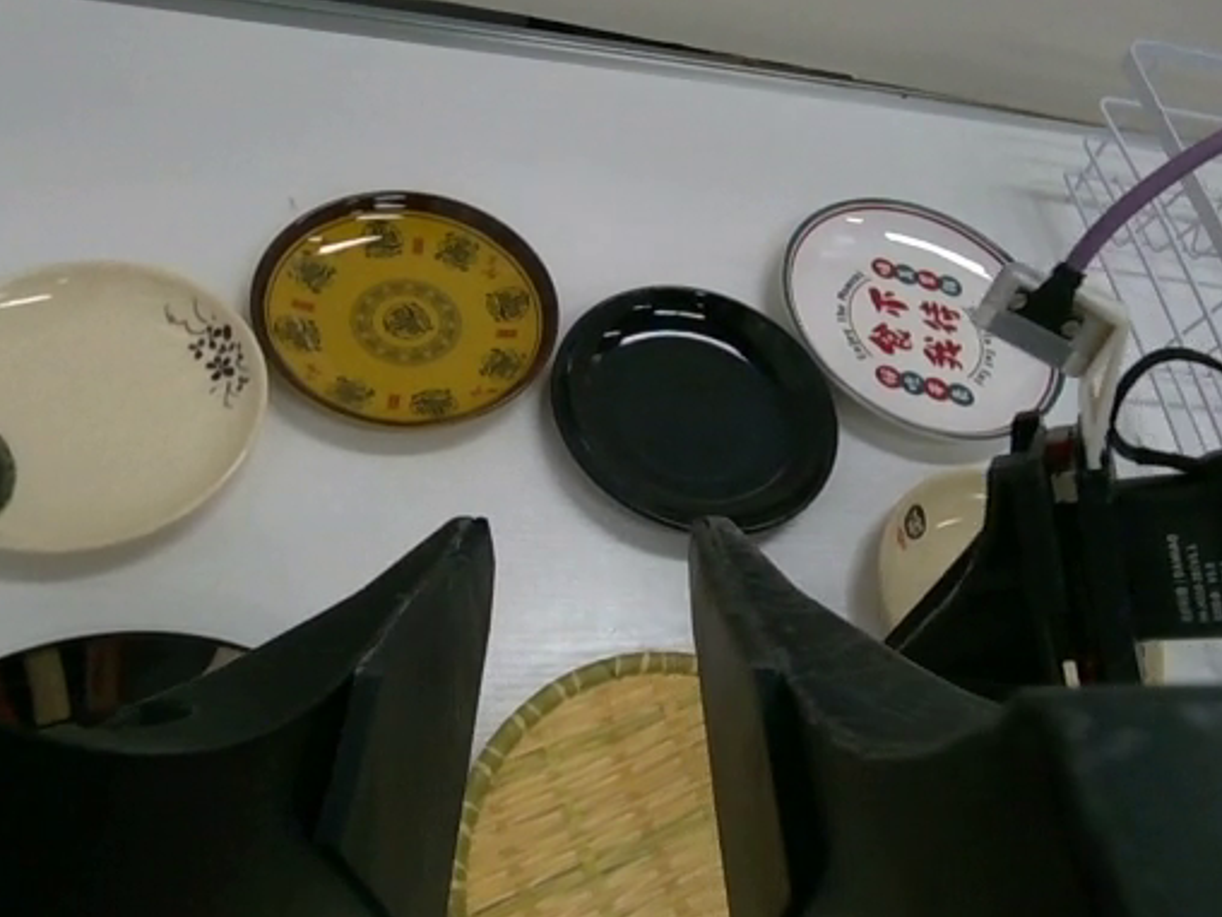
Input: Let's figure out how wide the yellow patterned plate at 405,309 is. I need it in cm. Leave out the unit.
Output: 14.8
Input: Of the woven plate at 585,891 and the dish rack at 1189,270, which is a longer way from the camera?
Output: dish rack
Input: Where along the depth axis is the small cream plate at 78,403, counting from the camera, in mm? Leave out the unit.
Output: 409
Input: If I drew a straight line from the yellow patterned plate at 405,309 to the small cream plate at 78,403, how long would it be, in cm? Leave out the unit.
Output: 15.4
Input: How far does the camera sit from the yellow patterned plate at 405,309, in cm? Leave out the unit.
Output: 47.8
